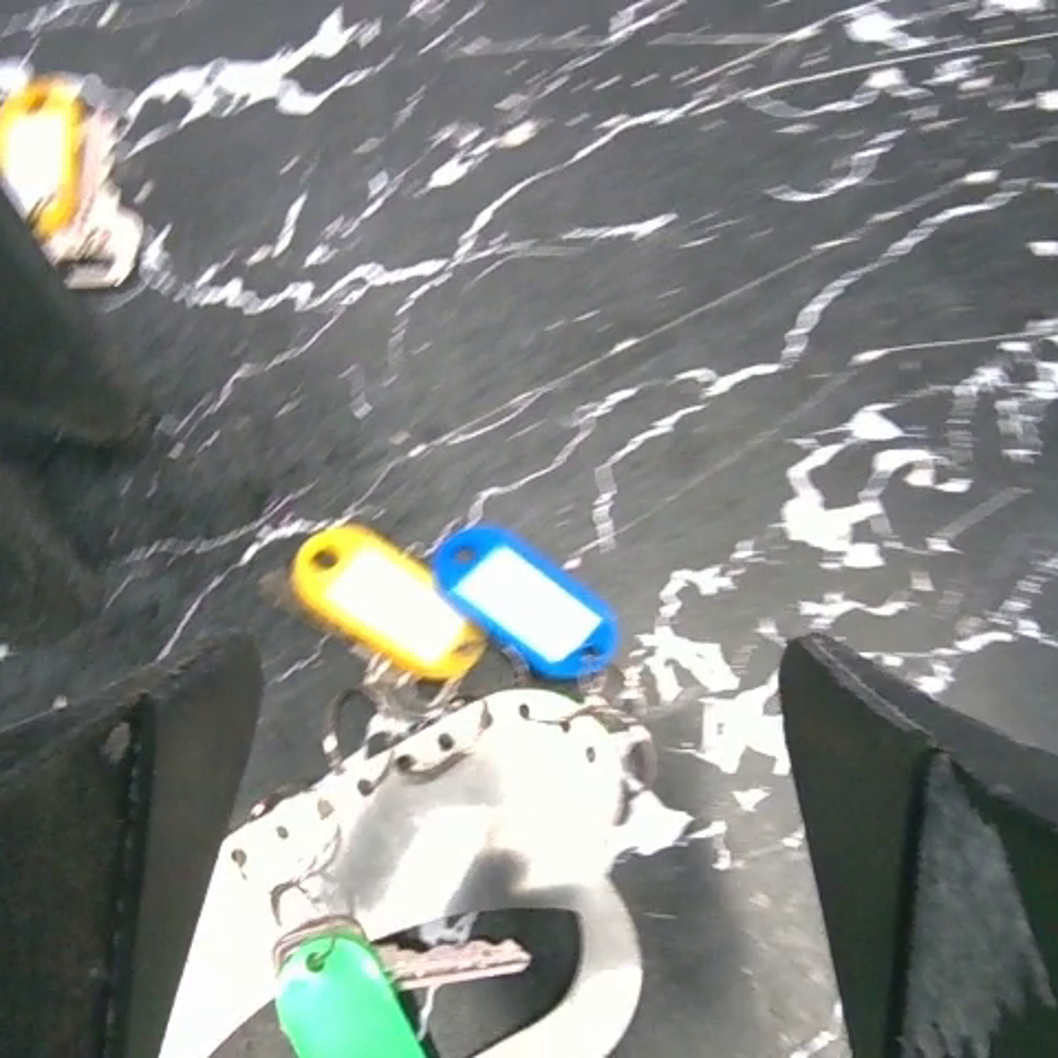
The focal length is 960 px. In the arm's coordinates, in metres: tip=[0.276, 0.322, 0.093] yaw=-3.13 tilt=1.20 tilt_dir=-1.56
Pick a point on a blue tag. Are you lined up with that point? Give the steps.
Blue tag: at (503, 583)
Going straight down, the gripper lands at: (527, 718)
Offset right in the picture ≈ -0.006 m
Offset up in the picture ≈ 0.029 m
Picture right, in the arm's axes = (cos(yaw), sin(yaw)) = (cos(-3.13), sin(-3.13)) = (-1.000, -0.012)
Picture up, in the arm's axes = (-sin(yaw), cos(yaw)) = (0.012, -1.000)
Move = offset right × picture right + offset up × picture up = -0.006 × (-1.000, -0.012) + 0.029 × (0.012, -1.000) = (0.006, -0.029) m
Goal = tip + move = (0.276, 0.322) + (0.006, -0.029) = (0.282, 0.293) m
Distance to move = √(0.006² + (-0.029)²) = 0.030 m
Lined up (within 0.02 m)? 0.030 ≥ 0.02, so no
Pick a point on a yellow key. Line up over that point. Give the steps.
Yellow key: at (366, 594)
Going straight down, the gripper lands at: (527, 718)
Offset right in the picture ≈ -0.037 m
Offset up in the picture ≈ 0.027 m
Picture right, in the arm's axes = (cos(yaw), sin(yaw)) = (cos(-3.13), sin(-3.13)) = (-1.000, -0.012)
Picture up, in the arm's axes = (-sin(yaw), cos(yaw)) = (0.012, -1.000)
Move = offset right × picture right + offset up × picture up = -0.037 × (-1.000, -0.012) + 0.027 × (0.012, -1.000) = (0.037, -0.027) m
Goal = tip + move = (0.276, 0.322) + (0.037, -0.027) = (0.313, 0.295) m
Distance to move = √(0.037² + (-0.027)²) = 0.046 m
Lined up already (within 0.02 m)? 0.046 ≥ 0.02, so no
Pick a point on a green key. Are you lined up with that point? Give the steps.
Green key: at (340, 1008)
Going straight down, the gripper lands at: (527, 718)
Offset right in the picture ≈ -0.038 m
Offset up in the picture ≈ -0.060 m
Picture right, in the arm's axes = (cos(yaw), sin(yaw)) = (cos(-3.13), sin(-3.13)) = (-1.000, -0.012)
Picture up, in the arm's axes = (-sin(yaw), cos(yaw)) = (0.012, -1.000)
Move = offset right × picture right + offset up × picture up = -0.038 × (-1.000, -0.012) + (-0.060) × (0.012, -1.000) = (0.037, 0.060) m
Goal = tip + move = (0.276, 0.322) + (0.037, 0.060) = (0.313, 0.382) m
Distance to move = √(0.037² + 0.060²) = 0.070 m
Lined up (within 0.02 m)? 0.070 ≥ 0.02, so no
